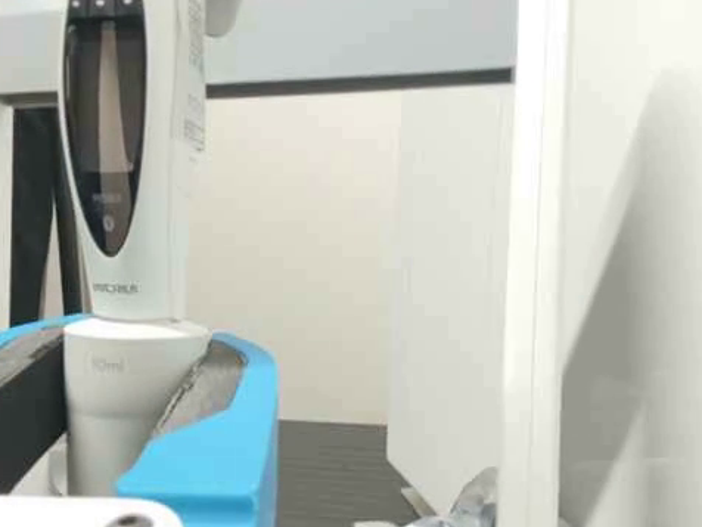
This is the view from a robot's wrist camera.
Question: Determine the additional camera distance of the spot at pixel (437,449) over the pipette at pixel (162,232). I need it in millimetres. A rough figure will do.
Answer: 361 millimeters, approximately.

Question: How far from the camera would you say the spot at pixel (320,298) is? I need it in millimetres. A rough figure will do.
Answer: It's roughly 1096 millimeters from the lens.

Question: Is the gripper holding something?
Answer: Yes, the gripper is holding a white handheld device.

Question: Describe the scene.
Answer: A blue gripper with dark grey pads holds a white pipette-like device with a dark, glossy front panel. Behind it are pale walls or panels, a grey horizontal band across the top and a dark grey floor. A white vertical post stands on the right.

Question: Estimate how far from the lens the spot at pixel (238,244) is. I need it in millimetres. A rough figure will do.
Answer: Around 1111 millimeters.

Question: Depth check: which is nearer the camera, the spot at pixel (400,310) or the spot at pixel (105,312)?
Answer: The spot at pixel (105,312), I think.

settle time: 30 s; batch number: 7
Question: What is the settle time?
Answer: The settle time is 30 s.

